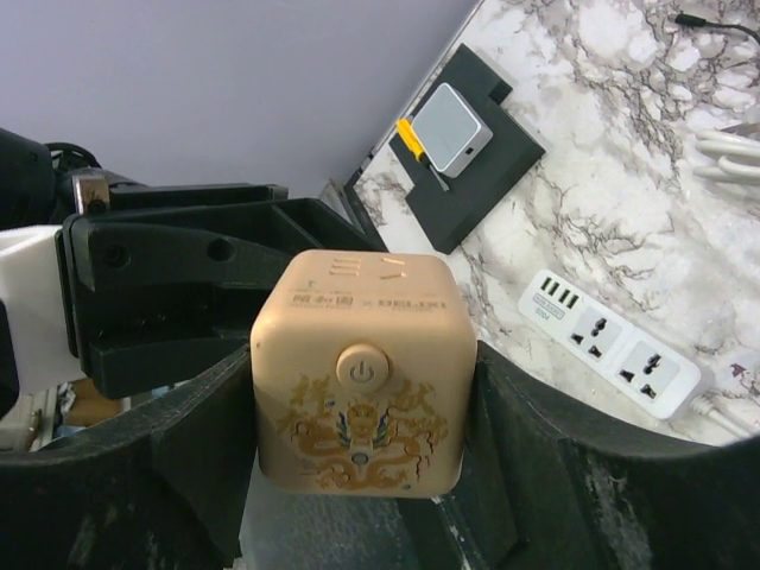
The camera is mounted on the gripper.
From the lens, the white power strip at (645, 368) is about 35.1 centimetres away.
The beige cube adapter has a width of 5.4 centimetres.
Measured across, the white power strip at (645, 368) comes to 4.7 centimetres.
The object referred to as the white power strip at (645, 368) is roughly 15.7 centimetres long.
